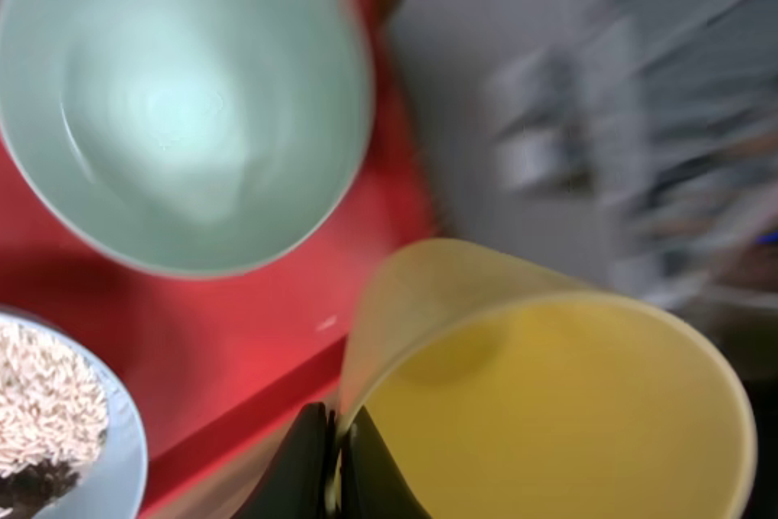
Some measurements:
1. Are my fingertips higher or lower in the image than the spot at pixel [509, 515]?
higher
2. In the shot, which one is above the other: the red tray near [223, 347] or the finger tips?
the red tray near [223, 347]
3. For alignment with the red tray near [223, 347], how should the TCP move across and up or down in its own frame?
0.053 meters left, 0.060 meters down
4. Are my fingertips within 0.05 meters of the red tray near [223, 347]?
no
